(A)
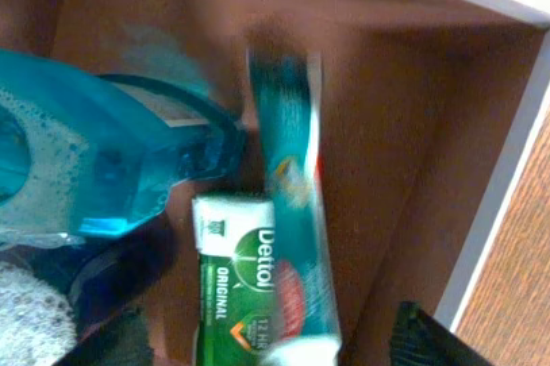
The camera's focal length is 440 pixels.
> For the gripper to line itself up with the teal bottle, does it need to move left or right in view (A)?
Left.
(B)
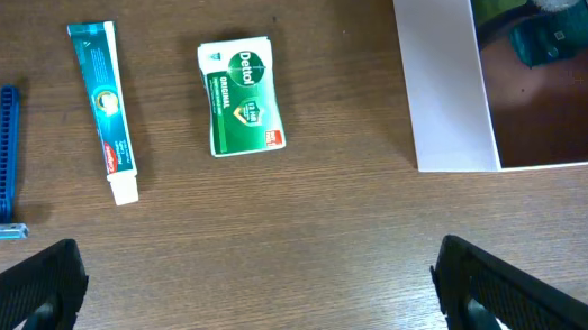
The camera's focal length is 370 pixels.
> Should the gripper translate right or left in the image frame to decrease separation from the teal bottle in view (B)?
Right.
